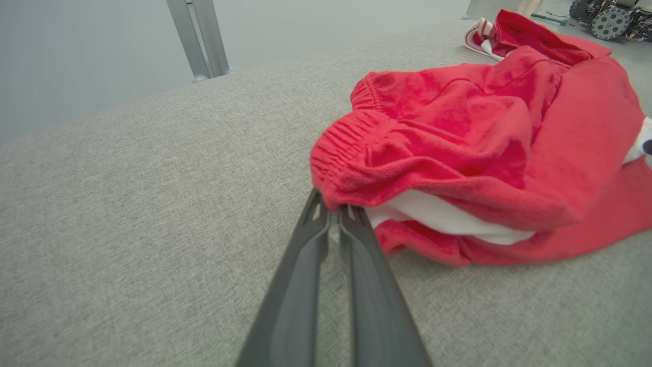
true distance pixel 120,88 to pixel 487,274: 64 centimeters
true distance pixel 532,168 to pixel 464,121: 4 centimeters
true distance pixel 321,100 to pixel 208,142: 11 centimeters
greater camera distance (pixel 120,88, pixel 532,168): Pixel 120,88
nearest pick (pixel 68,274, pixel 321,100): Pixel 68,274
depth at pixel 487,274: 13 centimeters
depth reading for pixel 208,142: 19 centimeters
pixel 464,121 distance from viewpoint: 13 centimeters
